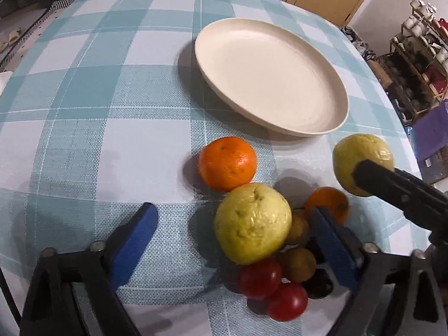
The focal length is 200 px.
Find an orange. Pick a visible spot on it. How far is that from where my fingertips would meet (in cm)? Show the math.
Where the fingertips would meet: at (234, 201), depth ≈ 13.1 cm
Orange: at (227, 163), depth ≈ 14.6 cm
Forward = object depth − fingertip depth = 14.6 − 13.1 = 1.5 cm
Right of the fingertips ≈ -0.5 cm
Down from the fingertips ≈ -2.5 cm
Straight-line distance = √(forward² + right² + down²) = √(1.5² + (-0.5)² + (-2.5)²) = 3.0 cm
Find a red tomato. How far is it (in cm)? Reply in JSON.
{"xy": [259, 278], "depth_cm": 12.1}
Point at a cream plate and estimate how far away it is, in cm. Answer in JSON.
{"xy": [270, 75], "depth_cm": 25.7}
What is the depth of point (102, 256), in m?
0.063
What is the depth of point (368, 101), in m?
0.334
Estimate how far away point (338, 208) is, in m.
0.146
